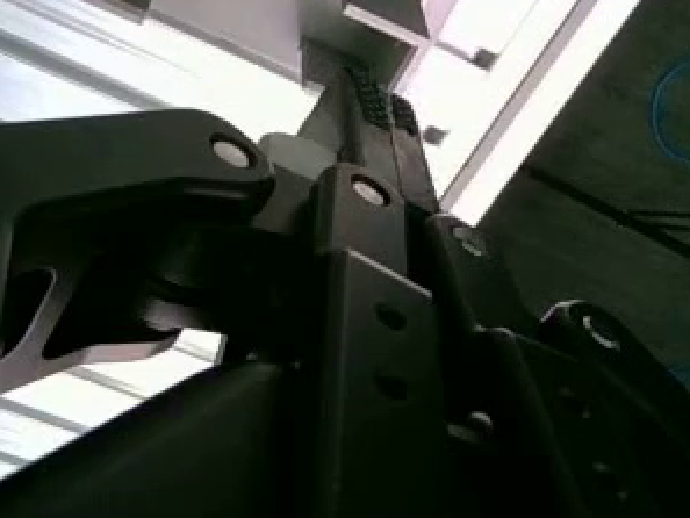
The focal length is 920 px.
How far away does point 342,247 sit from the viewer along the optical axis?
0.11 meters

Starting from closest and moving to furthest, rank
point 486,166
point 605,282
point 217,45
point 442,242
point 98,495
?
point 98,495
point 442,242
point 217,45
point 486,166
point 605,282

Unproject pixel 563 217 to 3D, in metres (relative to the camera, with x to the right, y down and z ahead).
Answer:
(0.338, -0.066, 1.448)

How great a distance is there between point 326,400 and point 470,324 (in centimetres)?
3.3

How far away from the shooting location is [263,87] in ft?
1.24

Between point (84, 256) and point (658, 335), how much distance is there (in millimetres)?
1604

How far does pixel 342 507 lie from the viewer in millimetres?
72

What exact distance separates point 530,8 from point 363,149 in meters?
0.23

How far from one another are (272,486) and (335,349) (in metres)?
0.02

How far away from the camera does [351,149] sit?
6.10 inches

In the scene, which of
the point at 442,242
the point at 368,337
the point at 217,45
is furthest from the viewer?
the point at 217,45

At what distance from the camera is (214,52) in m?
0.37

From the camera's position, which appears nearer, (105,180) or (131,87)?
(105,180)

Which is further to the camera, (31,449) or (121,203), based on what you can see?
(31,449)

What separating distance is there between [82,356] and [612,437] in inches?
2.50

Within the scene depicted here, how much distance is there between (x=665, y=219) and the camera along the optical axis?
1.47 meters

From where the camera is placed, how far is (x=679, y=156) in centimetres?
140.0

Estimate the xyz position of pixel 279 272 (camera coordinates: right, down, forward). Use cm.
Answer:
(-0.8, 0.2, 11.8)

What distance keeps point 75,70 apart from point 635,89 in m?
1.11

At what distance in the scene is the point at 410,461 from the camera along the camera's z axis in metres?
0.08

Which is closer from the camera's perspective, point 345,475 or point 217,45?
point 345,475

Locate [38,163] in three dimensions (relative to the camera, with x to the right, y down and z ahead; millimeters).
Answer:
(-32, -10, 95)

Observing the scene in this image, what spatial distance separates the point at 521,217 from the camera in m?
1.45
